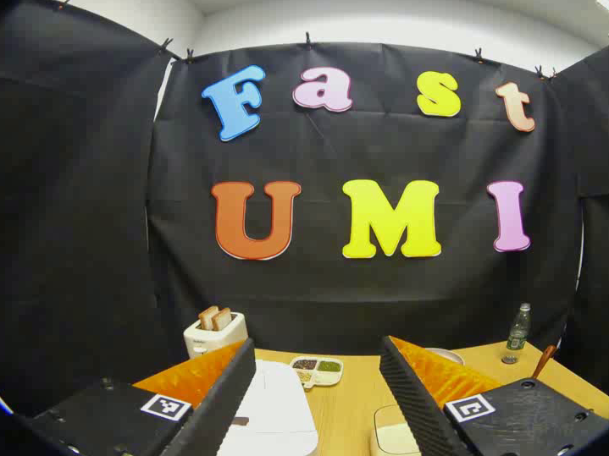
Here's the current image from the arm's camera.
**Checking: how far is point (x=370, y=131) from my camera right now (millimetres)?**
Depth: 926 mm.

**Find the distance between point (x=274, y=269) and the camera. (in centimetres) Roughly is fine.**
93 cm.

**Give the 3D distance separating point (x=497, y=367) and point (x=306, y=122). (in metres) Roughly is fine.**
Best guess: 1.17 m.

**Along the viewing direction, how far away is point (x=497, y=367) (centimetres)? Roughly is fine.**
56 cm.

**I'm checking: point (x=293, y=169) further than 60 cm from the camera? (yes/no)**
yes

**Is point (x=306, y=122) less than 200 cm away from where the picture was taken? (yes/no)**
yes

